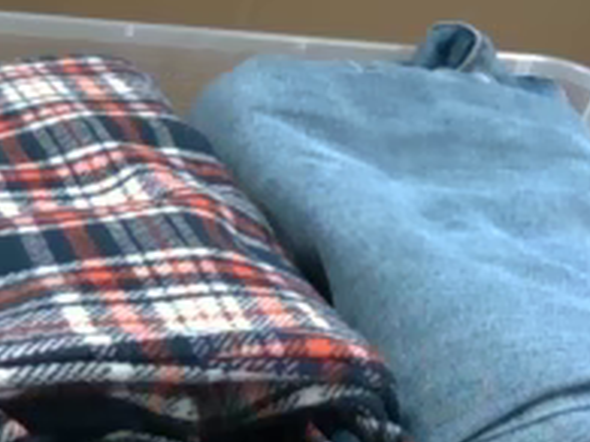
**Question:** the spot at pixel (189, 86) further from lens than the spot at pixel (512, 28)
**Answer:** No.

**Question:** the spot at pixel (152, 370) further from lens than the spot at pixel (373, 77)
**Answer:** No.

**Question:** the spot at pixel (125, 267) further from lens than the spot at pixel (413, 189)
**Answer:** No.

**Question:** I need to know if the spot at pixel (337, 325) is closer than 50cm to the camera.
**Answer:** Yes.

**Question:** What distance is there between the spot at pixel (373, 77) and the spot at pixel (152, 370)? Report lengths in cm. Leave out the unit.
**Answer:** 20.8

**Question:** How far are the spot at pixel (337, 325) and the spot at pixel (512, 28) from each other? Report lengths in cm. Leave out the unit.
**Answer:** 50.3

